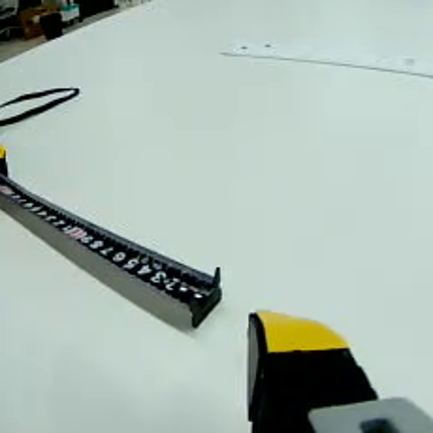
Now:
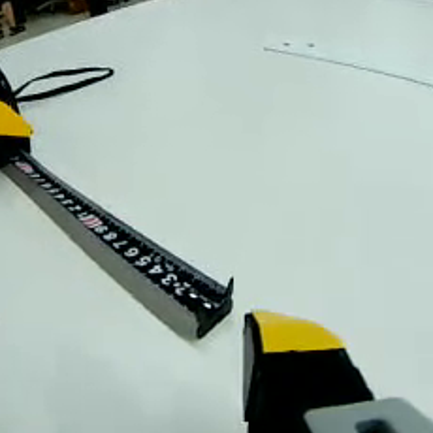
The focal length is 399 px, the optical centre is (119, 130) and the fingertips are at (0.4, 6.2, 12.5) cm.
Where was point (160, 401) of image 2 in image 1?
[158, 404]
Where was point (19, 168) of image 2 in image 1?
out of view
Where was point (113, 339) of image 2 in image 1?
[111, 339]
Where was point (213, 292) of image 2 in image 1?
[202, 282]
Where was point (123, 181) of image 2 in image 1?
[105, 192]
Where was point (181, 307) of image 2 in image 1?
[174, 301]
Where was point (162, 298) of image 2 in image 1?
[154, 295]
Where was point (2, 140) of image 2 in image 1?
out of view
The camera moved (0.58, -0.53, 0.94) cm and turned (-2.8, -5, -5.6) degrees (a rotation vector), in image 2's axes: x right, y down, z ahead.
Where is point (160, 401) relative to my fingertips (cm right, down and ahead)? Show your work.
In image 1: (158, 404)
Lens distortion: too large to triangulate
Depth by eye ≈ 13.7 cm
Right of the camera ≈ 1.7 cm
Down from the camera ≈ 11.3 cm
From the fingertips = (right, down, depth) − fingertips = (1.7, 11.3, 13.7) − (0.4, 6.2, 12.5) = (1.3, 5.1, 1.2) cm
Between the fingers? no
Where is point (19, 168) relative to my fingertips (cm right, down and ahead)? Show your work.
In image 1: out of view, so can't triangulate
Depth by eye ≈ 30.9 cm
Right of the camera ≈ -7.9 cm
Down from the camera ≈ 3.0 cm
From the fingertips = (right, down, depth) − fingertips = (-7.9, 3.0, 30.9) − (0.4, 6.2, 12.5) = (-8.3, -3.2, 18.4) cm
Between the fingers? no
